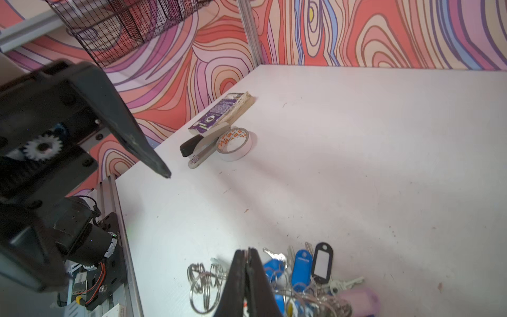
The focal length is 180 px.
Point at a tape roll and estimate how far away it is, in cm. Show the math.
Position in the image: (235, 141)
Edge pixels: (218, 153), (249, 136)
Size in the image = √((249 − 218)² + (153 − 136)²) = 35 px
Real size ≈ 8.5 cm
Depth = focal length × real size / size in the image = 180 × 8.5 / 35 = 43.7 cm
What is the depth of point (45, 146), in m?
0.120
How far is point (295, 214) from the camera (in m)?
0.288
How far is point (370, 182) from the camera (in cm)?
27.8
